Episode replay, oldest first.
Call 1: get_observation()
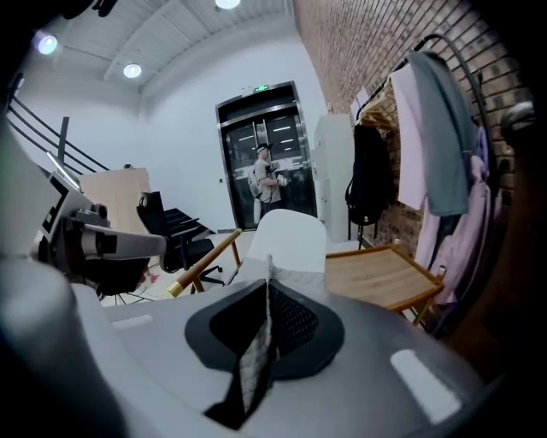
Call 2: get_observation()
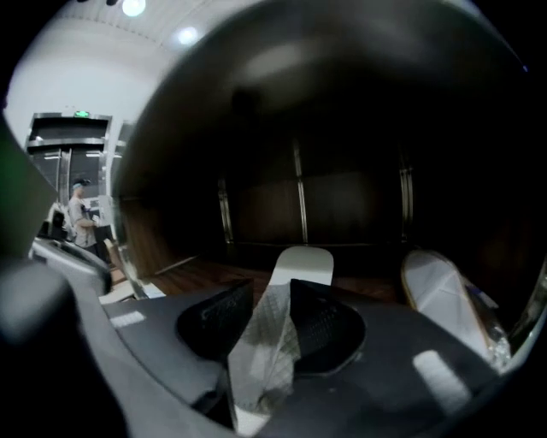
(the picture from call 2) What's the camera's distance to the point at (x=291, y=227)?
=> Around 0.47 m
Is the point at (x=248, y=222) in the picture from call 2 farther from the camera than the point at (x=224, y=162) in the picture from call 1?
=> No
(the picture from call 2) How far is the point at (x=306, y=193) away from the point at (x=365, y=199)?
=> Around 0.20 m
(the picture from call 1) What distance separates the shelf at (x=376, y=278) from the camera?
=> Around 0.30 m
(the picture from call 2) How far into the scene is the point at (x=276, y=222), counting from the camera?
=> Around 0.50 m
